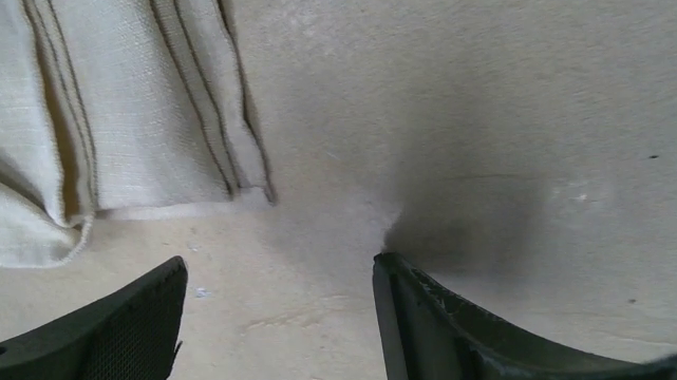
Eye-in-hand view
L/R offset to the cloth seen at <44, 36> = 0.08 metres left
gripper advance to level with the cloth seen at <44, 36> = 0.06 metres
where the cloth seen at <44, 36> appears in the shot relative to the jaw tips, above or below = above
